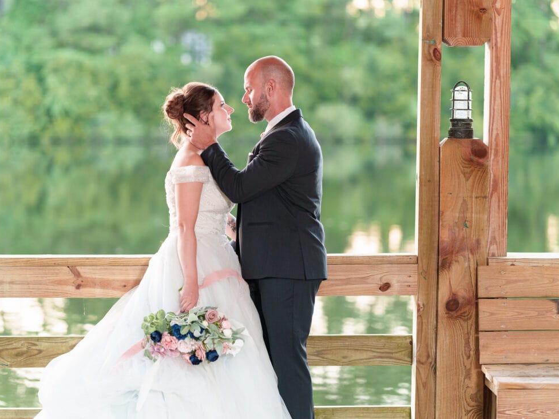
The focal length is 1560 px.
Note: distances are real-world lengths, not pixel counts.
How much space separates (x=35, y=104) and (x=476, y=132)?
14.3 meters

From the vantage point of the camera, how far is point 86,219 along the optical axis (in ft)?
114

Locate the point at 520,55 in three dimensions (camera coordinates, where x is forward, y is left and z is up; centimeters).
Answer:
(4957, -766, 491)

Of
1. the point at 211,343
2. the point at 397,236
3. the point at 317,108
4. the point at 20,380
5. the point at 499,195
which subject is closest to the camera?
the point at 211,343

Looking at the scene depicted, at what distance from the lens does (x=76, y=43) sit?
5329 cm

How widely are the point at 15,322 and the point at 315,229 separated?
934 cm

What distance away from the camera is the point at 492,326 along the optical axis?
605cm

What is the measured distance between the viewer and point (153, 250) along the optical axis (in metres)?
27.5

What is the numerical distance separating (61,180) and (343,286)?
37918 millimetres

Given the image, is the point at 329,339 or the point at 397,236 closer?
the point at 329,339

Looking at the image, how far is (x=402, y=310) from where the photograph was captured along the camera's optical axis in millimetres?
16324

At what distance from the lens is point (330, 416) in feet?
20.4

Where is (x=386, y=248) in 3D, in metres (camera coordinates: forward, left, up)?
(25.27, -1.74, -0.63)

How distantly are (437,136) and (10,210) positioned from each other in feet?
101

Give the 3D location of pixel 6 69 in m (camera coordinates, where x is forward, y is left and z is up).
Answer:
(51.46, 9.03, 4.64)

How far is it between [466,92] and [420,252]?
65 centimetres

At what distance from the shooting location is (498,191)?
6.11 m

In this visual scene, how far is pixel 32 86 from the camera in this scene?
51587mm

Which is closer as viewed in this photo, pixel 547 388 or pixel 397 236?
pixel 547 388

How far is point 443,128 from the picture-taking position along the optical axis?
40319mm

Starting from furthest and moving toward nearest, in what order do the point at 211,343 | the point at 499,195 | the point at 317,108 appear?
the point at 317,108 → the point at 499,195 → the point at 211,343

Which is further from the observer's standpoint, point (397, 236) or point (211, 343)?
point (397, 236)

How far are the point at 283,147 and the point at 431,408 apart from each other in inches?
56.1
